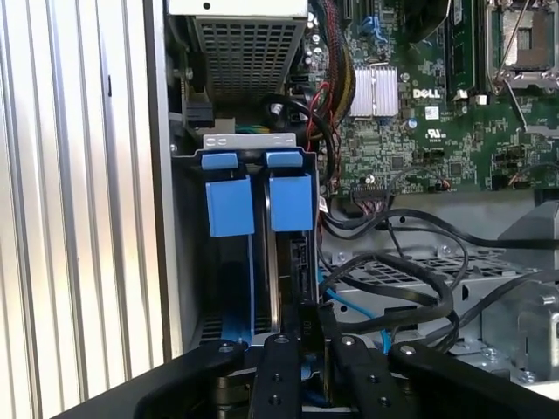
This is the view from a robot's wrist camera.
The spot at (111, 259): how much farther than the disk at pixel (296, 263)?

Depth difference is 125 millimetres.

